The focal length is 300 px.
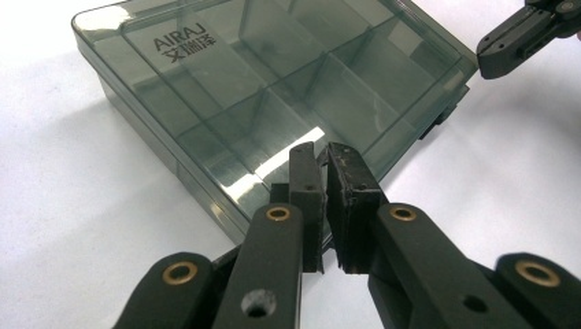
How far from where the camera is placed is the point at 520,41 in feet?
0.583

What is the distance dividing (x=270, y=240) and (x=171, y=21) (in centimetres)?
13.1

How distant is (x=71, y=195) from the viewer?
0.132 metres

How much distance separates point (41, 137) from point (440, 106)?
8.24 inches

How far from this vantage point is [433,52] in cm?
20.7

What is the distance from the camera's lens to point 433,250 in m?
0.060

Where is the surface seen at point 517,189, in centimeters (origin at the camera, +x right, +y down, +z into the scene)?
(16.9, 1.9, 22.0)

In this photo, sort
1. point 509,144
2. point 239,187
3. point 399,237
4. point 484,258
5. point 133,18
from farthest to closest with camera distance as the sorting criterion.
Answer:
point 509,144 → point 484,258 → point 133,18 → point 239,187 → point 399,237

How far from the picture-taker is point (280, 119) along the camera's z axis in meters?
0.136

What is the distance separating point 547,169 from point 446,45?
138 millimetres

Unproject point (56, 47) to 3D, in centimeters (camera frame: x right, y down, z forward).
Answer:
(-13.1, -6.6, 16.5)

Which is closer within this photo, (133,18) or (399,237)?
(399,237)

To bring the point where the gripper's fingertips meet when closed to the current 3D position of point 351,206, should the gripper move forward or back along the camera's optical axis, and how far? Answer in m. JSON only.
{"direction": "back", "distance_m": 0.033}

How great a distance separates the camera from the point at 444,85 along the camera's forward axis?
0.185 m

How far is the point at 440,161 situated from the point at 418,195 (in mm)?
39

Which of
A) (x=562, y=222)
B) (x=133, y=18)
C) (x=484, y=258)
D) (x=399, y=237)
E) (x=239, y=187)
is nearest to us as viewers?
(x=399, y=237)

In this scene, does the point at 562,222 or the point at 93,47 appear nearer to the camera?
the point at 93,47

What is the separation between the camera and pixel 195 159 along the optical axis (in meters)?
0.114

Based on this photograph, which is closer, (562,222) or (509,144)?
(562,222)

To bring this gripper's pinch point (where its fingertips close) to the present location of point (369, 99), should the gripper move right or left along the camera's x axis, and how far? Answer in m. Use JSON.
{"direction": "right", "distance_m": 0.033}

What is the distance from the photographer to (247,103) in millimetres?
136

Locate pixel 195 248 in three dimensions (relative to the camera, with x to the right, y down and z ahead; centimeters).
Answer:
(-4.4, 3.9, 13.7)

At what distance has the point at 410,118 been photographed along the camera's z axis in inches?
6.42

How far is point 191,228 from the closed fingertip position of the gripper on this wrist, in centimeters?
7.0

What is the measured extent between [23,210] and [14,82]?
0.232 ft

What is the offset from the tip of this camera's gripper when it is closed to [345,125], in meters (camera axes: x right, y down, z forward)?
(0.024, -0.026, 0.072)
